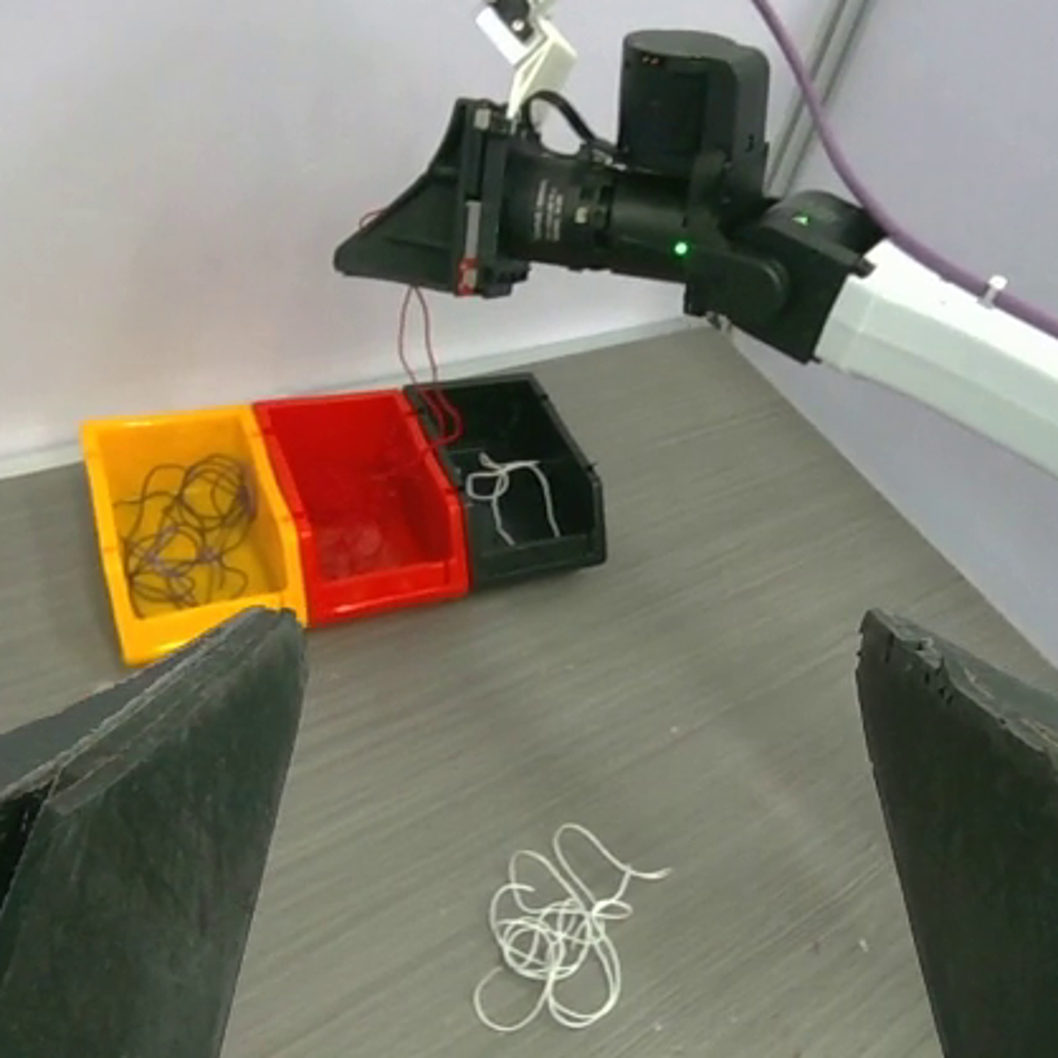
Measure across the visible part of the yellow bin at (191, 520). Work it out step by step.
Actual size ≈ 12.0 cm
Opposite edges: (101, 545), (288, 513)
Apparent size = √((288 − 101)² + (545 − 513)²) = 190 px
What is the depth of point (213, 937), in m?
0.114
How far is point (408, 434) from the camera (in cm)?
79.2
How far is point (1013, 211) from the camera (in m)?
0.869
